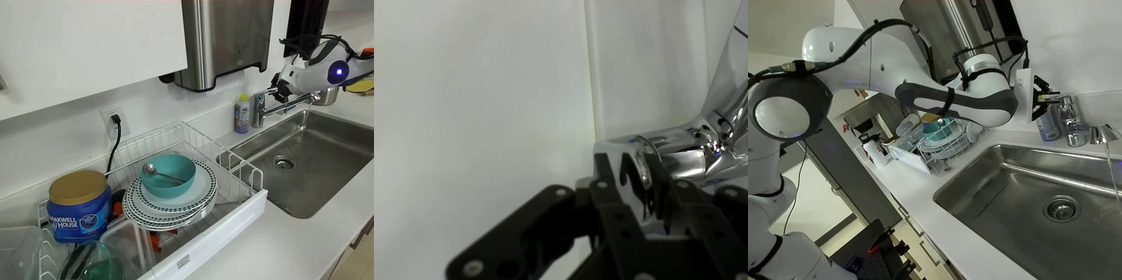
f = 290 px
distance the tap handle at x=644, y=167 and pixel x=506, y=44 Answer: approximately 161 mm
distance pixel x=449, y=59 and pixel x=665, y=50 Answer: approximately 226 mm
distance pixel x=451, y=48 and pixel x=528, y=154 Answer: approximately 107 mm
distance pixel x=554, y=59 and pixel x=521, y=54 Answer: approximately 33 mm
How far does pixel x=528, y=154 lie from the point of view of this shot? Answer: approximately 261 mm
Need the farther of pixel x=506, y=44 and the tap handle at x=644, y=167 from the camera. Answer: pixel x=506, y=44
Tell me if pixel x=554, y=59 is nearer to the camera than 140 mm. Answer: no
